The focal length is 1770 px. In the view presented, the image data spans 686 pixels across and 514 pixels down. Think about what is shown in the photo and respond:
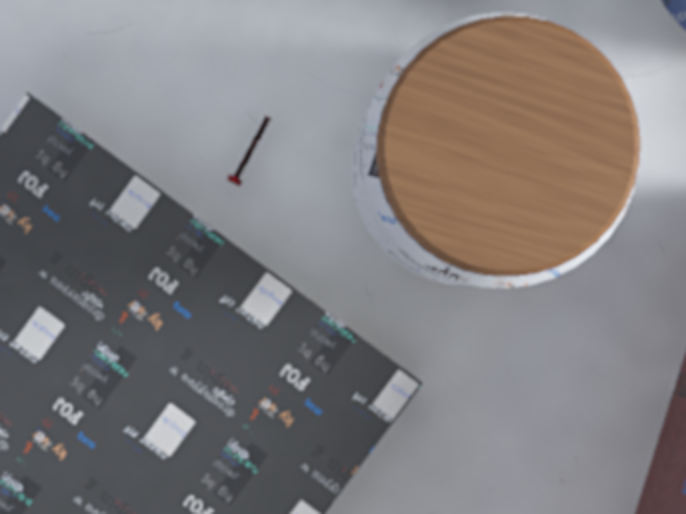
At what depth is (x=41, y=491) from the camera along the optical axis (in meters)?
0.61

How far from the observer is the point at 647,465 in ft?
2.10

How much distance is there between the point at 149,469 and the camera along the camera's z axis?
0.61 m

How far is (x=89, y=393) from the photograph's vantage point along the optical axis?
609 mm

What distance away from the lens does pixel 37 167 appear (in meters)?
0.61

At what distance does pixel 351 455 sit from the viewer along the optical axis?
2.008 feet

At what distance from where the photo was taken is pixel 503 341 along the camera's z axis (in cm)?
63.9

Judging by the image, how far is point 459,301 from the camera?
63.8 centimetres

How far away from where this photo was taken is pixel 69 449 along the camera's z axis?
0.61 metres

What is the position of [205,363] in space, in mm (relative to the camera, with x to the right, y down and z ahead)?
(-48, 37, 611)
